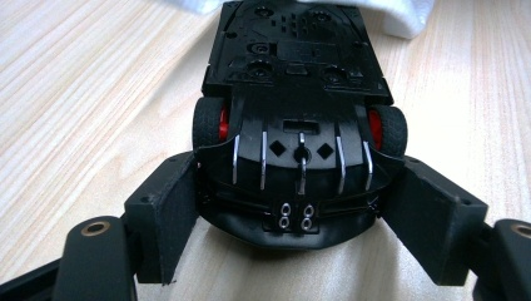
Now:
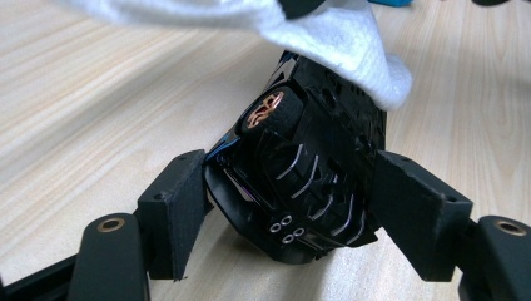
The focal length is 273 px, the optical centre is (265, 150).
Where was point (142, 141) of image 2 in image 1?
[113, 149]
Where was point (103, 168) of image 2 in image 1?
[80, 187]
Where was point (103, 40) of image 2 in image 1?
[64, 53]
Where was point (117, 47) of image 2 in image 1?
[78, 55]
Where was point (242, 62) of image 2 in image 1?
[208, 33]
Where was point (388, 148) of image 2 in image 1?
[390, 88]
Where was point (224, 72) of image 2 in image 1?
[190, 50]
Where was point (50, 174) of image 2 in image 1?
[32, 205]
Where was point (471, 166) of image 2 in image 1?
[503, 83]
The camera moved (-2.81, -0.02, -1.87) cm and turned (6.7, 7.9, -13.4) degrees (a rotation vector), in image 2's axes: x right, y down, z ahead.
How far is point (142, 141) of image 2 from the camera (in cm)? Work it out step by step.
Match in image 1: (113, 149)
Lens distortion: small
Without the rotation = (113, 149) rotated by (-6.7, -7.9, 13.4) degrees = (61, 139)
Disparity in x = 61 - 142 = -81 px
Pixels from centre = 61 - 265 = -204 px
Depth = (focal length · move right - pixels from centre · move ahead) / disparity = (273 · (-2.81) - (-204) · (-1.87)) / (-81) = (-767.13 - 381.48) / (-81) = -1148.61 / (-81) = 14.2 cm
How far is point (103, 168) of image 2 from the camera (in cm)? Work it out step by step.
Match in image 1: (80, 187)
Lens distortion: small
Without the rotation = (80, 187) rotated by (-6.7, -7.9, 13.4) degrees = (8, 171)
Disparity in x = 8 - 103 = -95 px
Pixels from centre = 8 - 265 = -257 px
Depth = (focal length · move right - pixels from centre · move ahead) / disparity = (273 · (-2.81) - (-257) · (-1.87)) / (-95) = (-767.13 - 480.59) / (-95) = -1247.72 / (-95) = 13.1 cm
